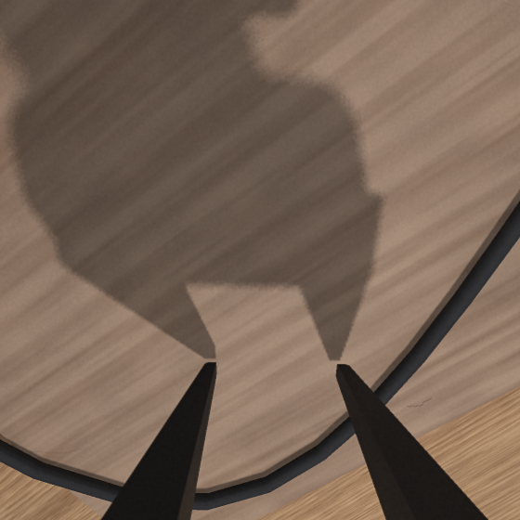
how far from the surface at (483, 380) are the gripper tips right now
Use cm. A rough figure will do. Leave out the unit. 10
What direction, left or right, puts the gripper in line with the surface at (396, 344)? right
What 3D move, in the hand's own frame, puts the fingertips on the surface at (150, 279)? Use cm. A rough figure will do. 5 left, 4 up, 1 forward
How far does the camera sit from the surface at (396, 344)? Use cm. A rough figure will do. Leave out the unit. 13
